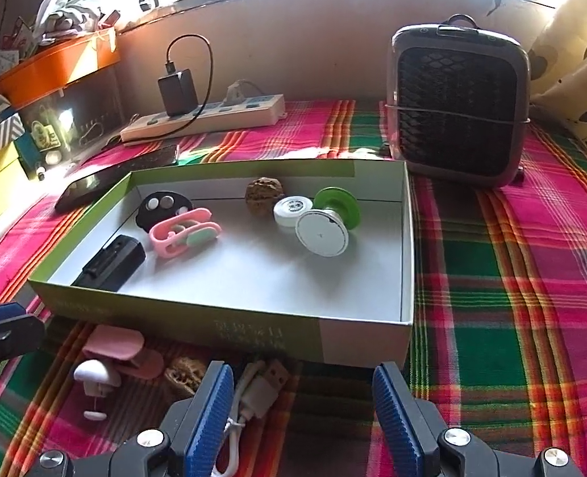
The camera sees pixel 529,469 at a depth of 56 mm.
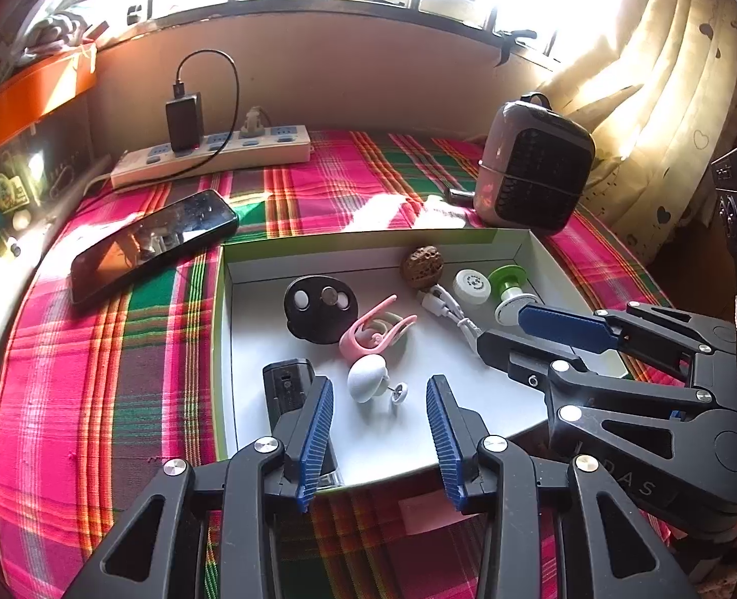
The camera sees pixel 362,351 at a depth of 162 mm.
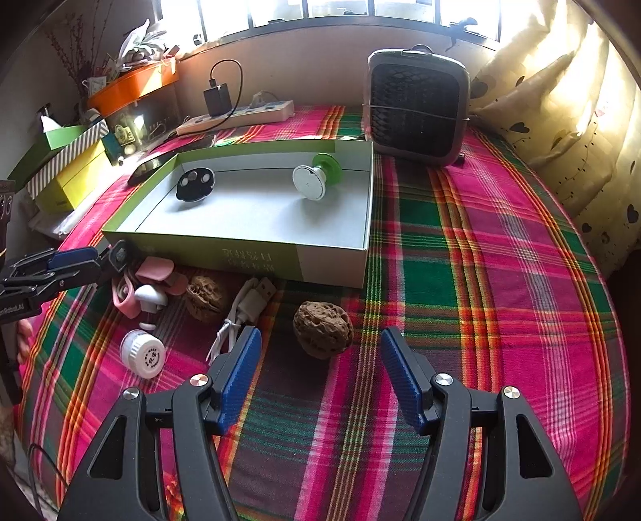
The camera sees pixel 281,446 at a depth of 99 mm.
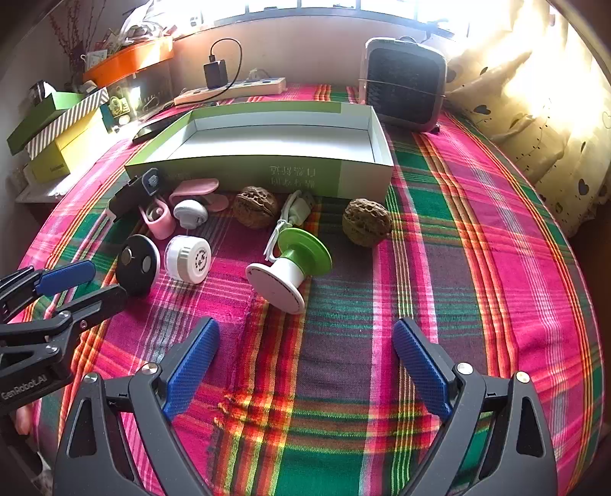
The camera sees pixel 265,173 at a depth of 167 mm.
